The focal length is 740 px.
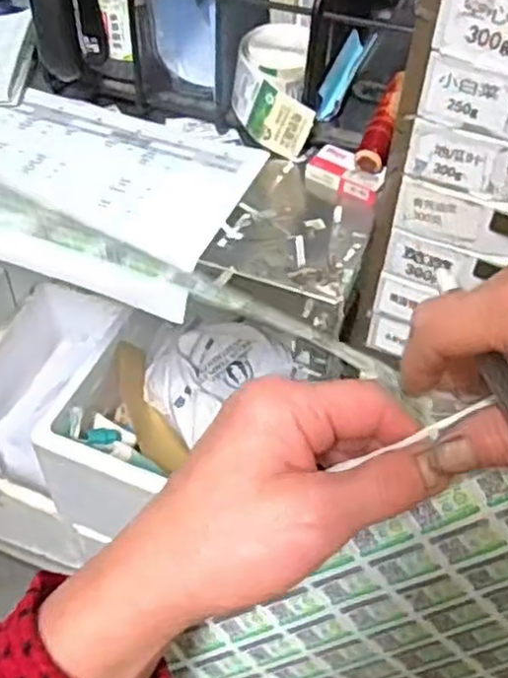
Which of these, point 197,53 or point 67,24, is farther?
point 197,53

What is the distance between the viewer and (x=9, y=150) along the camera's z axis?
0.653m

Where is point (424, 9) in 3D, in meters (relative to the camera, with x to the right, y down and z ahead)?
(0.110, -0.213, 0.465)

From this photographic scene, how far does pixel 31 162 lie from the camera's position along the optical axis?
0.640m

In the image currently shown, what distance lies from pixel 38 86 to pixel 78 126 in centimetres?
7.1

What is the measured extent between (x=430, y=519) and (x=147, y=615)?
11.1 centimetres

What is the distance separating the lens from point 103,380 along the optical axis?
105.4 centimetres

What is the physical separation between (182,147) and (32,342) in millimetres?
812

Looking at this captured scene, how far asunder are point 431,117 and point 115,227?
0.843 ft

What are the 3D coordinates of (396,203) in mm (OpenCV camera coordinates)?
(115, -110, 591)

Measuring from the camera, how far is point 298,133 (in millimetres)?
633

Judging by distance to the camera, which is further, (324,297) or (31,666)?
(324,297)

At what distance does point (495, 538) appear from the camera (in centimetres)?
28.3

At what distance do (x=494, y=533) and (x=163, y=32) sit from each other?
0.565 m

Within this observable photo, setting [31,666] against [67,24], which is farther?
[67,24]

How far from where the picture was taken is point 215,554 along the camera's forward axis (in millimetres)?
245

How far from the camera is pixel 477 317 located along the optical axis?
23.6 cm

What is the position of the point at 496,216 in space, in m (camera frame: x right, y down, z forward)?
(0.184, -0.093, 0.551)

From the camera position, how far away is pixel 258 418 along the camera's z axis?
254 millimetres

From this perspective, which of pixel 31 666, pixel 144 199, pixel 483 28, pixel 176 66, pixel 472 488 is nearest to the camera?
pixel 31 666

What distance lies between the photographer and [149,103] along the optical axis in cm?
68.6

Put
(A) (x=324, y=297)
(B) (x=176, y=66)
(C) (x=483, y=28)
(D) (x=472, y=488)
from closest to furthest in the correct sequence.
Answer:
(D) (x=472, y=488), (C) (x=483, y=28), (A) (x=324, y=297), (B) (x=176, y=66)

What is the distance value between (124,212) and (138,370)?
534mm
